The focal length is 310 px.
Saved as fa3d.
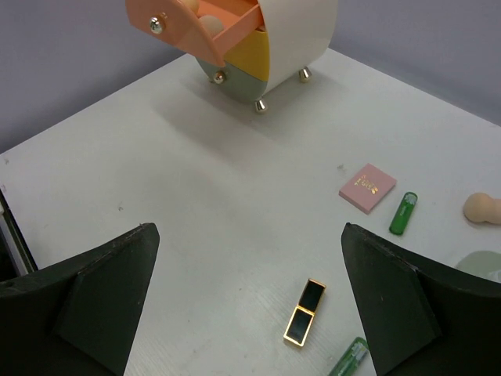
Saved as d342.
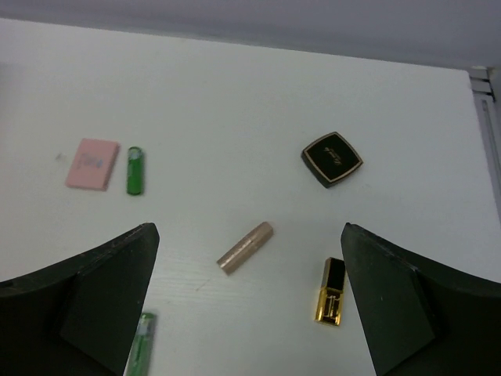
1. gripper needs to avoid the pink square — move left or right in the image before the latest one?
left
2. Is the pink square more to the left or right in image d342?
left
